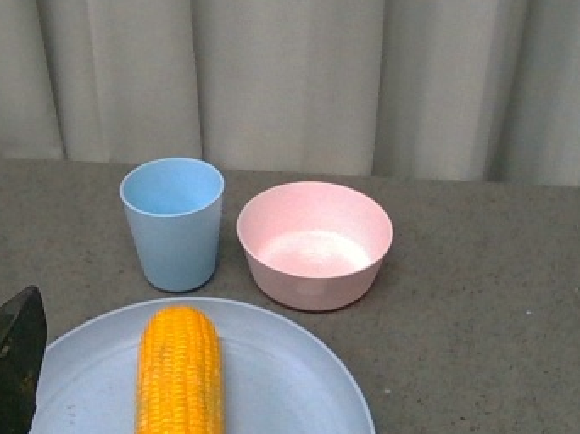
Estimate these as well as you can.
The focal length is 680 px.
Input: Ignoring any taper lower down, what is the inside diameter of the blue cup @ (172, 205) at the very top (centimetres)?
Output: 7.0 cm.
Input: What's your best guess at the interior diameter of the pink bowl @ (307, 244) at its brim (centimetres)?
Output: 11.4 cm.
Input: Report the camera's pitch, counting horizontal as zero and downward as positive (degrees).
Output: 36°.
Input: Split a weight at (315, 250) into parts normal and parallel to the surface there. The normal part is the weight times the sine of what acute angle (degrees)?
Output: 83°.
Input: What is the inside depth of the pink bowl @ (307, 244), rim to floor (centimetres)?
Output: 4.3 cm.
